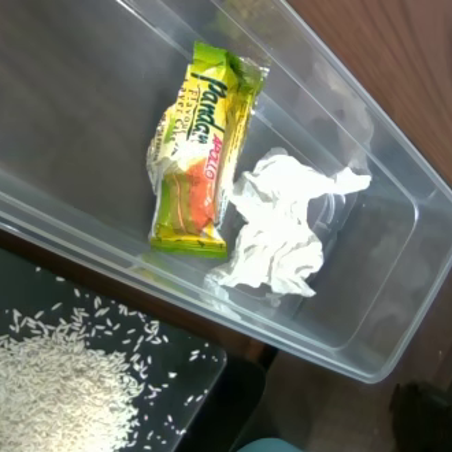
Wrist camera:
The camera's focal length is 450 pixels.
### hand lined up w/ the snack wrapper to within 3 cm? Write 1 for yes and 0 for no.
1

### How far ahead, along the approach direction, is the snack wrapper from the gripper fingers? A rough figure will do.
approx. 18 cm

